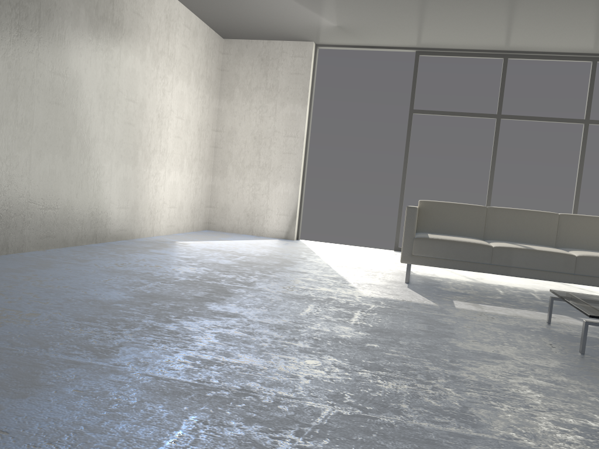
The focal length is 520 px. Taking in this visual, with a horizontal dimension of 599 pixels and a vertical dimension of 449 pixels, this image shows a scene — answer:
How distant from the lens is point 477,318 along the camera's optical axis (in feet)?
9.70

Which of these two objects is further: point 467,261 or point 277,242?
point 277,242

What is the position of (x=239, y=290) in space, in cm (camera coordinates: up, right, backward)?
(-39, -36, -310)

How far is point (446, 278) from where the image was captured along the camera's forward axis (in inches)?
176

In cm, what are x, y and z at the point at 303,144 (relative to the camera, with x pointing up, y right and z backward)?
(102, 6, -655)

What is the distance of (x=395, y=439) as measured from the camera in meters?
1.35

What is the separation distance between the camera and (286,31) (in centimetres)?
615

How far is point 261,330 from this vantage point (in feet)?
7.43

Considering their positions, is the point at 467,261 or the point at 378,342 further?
the point at 467,261

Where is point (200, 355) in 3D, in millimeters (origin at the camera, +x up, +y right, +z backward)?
(-470, -356, -1863)

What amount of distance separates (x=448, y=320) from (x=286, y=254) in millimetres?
2469

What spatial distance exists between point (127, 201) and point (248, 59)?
276 centimetres

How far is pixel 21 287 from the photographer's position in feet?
8.64

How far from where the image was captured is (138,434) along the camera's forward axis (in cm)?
125

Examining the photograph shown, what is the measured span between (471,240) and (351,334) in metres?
1.94

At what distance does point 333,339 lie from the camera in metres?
2.23

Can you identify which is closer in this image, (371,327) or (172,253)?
(371,327)

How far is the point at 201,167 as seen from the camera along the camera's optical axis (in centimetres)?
649

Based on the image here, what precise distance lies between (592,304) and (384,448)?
189cm

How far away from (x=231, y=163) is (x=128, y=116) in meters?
2.11

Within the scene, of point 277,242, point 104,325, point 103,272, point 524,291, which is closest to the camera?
point 104,325

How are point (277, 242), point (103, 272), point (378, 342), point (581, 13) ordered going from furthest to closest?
point (277, 242) > point (581, 13) > point (103, 272) > point (378, 342)

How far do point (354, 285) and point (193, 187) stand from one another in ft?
10.7
